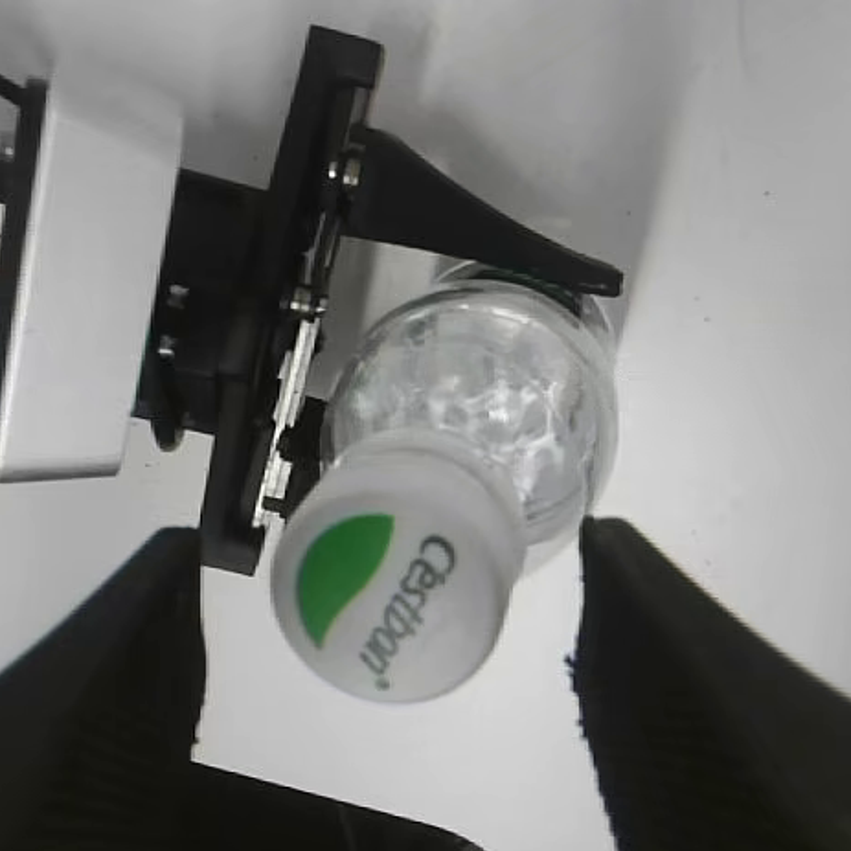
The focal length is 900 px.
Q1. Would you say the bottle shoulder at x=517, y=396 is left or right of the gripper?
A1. Right.

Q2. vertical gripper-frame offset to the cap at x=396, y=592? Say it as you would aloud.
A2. One centimetre up.

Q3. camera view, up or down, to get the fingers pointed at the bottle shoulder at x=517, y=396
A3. Up.

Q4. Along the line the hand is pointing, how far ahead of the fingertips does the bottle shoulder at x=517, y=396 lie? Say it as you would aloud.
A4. Four centimetres.

